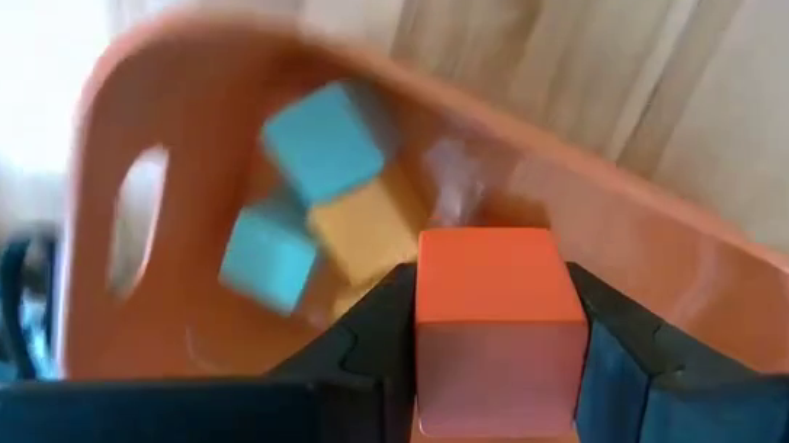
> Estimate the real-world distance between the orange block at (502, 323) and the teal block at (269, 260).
12 cm.
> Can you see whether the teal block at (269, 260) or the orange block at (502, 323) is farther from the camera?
The teal block.
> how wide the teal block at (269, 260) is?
3 cm.
